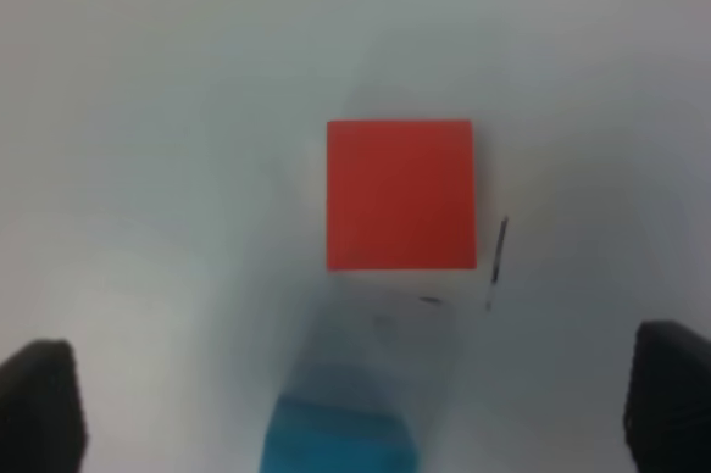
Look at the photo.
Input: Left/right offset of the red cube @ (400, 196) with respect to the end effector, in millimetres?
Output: 20 mm to the right
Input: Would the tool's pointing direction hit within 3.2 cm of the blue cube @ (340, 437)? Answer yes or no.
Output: no
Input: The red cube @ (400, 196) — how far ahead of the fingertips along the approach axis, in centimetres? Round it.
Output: 8 cm
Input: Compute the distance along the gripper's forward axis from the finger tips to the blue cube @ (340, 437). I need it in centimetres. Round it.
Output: 5 cm
